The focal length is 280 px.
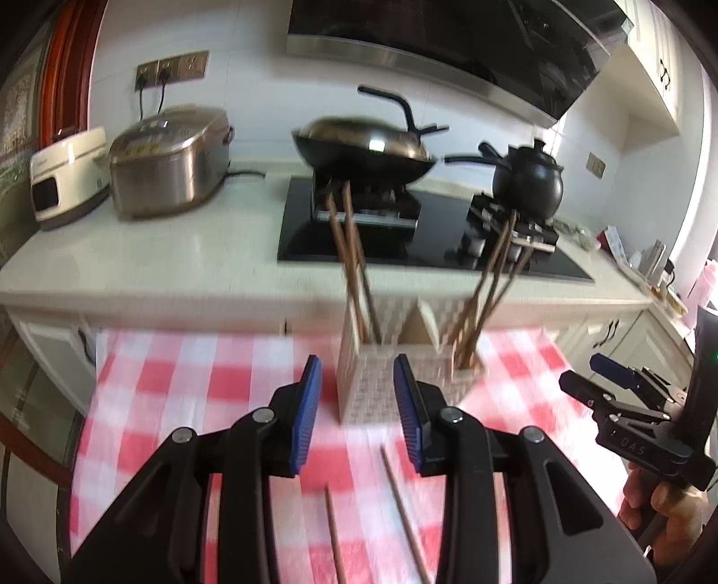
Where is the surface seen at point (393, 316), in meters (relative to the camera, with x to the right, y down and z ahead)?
(0.038, 0.022, 0.295)

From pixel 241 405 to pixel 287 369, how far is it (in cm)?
8.2

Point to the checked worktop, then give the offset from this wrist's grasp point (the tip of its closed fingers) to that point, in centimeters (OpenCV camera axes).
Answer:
(188, 373), offset (-22.8, 6.9, 18.2)

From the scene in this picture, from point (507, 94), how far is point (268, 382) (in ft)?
3.185

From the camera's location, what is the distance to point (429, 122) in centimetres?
74.3

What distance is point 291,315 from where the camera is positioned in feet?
1.126

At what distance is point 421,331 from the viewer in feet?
0.931

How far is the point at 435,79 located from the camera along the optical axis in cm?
60.7

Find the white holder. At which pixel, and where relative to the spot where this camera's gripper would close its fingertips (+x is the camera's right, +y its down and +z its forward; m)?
(372, 382), offset (0.013, 0.043, 0.110)

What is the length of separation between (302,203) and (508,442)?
22.41 inches

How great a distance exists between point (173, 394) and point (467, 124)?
1.046 m

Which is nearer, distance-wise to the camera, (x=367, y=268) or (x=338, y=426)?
(x=338, y=426)

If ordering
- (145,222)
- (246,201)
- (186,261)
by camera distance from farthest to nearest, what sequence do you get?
(246,201), (145,222), (186,261)

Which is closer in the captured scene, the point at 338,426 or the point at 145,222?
the point at 338,426

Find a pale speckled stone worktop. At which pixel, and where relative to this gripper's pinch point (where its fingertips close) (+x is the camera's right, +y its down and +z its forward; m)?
(179, 265), offset (-0.258, -0.078, 0.209)

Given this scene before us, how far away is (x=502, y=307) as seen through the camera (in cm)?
40.7

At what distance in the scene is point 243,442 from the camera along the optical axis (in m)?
0.064

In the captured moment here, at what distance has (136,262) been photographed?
329mm

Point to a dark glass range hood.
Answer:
(448,40)

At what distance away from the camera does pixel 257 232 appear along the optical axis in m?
0.443

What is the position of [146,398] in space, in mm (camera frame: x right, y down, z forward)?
(-276, 133, 264)
